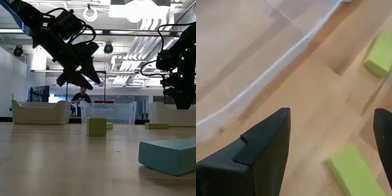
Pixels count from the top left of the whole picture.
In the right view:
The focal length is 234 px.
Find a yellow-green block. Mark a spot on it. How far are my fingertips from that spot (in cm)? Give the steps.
Where the fingertips would meet: at (336, 120), depth ≈ 11.0 cm
Yellow-green block: at (353, 174), depth ≈ 20.9 cm
Forward = object depth - fingertip depth = 20.9 - 11.0 = 9.9 cm
Right of the fingertips ≈ 2.4 cm
Down from the fingertips ≈ 6.7 cm
Distance = sqrt(forward^2 + right^2 + down^2) = sqrt(9.9^2 + 2.4^2 + 6.7^2) = 12.2 cm
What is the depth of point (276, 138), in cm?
7.5
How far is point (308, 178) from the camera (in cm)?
20.6
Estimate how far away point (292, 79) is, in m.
0.25
